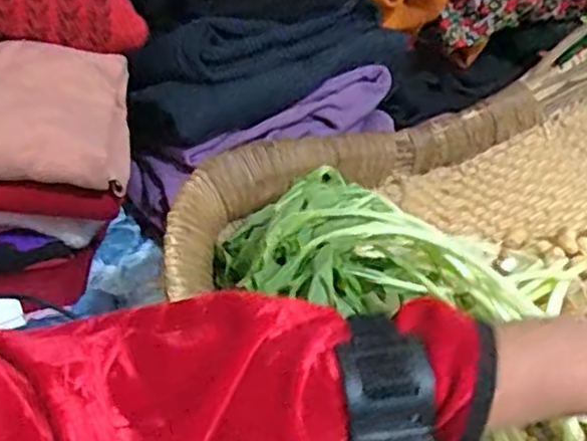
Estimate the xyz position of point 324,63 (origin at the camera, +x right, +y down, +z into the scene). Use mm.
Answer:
(28, -157, 729)

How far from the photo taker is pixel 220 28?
68.4 centimetres

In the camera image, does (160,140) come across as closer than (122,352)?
No

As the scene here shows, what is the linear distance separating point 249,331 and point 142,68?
453 mm

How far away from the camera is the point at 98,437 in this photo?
242 millimetres

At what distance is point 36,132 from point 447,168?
1.118ft

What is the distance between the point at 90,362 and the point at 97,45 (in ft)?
1.52

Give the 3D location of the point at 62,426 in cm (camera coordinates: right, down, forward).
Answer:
(-8.2, 7.3, 23.1)

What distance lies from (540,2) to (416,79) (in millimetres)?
159

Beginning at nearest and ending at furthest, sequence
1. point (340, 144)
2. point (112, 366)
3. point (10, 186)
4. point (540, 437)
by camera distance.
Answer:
point (112, 366)
point (540, 437)
point (340, 144)
point (10, 186)

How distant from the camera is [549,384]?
282mm

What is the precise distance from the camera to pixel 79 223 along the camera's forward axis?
63.7 centimetres

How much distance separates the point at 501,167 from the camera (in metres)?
0.60

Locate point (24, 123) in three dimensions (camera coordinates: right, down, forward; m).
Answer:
(-0.229, -0.083, 0.570)

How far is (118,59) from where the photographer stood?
0.64 meters

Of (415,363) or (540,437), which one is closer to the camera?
(415,363)

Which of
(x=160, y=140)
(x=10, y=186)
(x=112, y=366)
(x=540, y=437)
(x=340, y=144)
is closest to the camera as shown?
(x=112, y=366)

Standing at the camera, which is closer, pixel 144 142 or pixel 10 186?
pixel 10 186

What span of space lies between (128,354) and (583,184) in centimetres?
49.5

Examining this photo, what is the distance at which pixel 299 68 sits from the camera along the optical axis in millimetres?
714

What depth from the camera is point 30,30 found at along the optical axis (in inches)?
24.09

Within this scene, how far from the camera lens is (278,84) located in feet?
2.32

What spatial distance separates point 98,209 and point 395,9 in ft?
1.26
